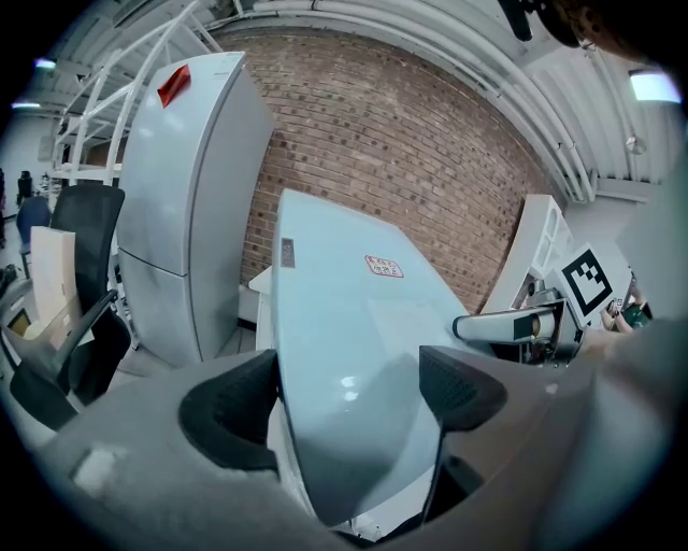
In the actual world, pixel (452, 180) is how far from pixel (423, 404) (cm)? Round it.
About 136cm.

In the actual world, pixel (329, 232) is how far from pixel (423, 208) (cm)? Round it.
About 111cm.

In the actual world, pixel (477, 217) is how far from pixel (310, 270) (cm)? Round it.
About 150cm.

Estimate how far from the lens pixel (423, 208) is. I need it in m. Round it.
About 1.01m.

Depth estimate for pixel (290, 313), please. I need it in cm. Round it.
About 8cm.

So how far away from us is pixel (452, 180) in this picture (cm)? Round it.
About 95cm.

